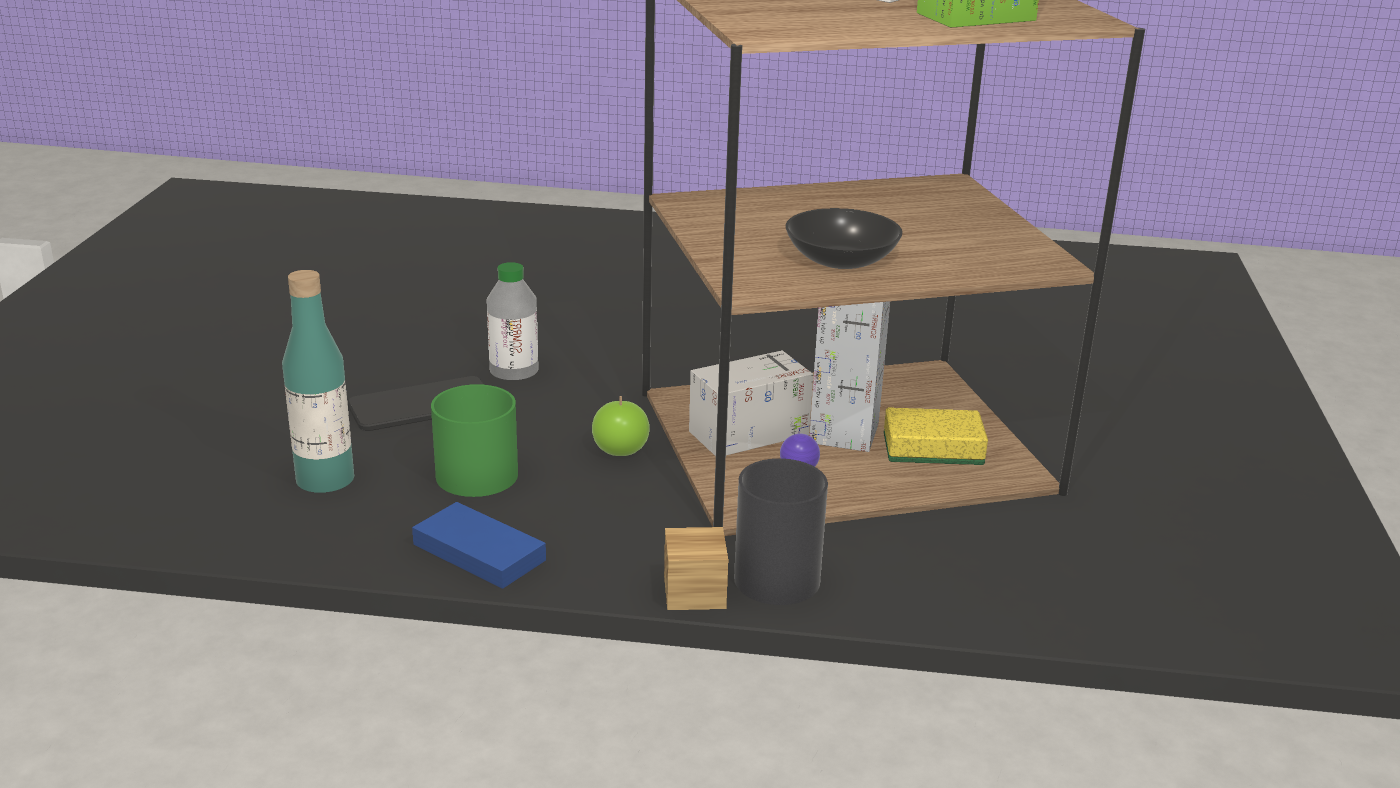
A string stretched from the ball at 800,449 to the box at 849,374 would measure 0.10 metres.
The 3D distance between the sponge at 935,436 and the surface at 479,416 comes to 0.49 metres.
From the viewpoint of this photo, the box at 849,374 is 1.56 metres away.
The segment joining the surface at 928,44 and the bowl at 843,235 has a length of 0.26 metres.
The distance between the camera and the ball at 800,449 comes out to 1.53 metres.
